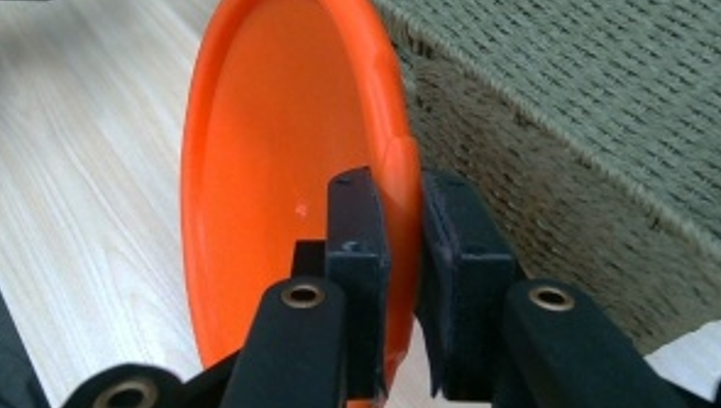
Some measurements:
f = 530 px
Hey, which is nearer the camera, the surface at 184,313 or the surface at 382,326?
The surface at 382,326, by the look of it.
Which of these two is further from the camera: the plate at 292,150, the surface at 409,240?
It's the plate at 292,150.
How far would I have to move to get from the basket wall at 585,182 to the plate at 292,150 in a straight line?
I get 4.3 inches.
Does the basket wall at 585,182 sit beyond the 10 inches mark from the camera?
Nope
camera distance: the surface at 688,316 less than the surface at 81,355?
Yep
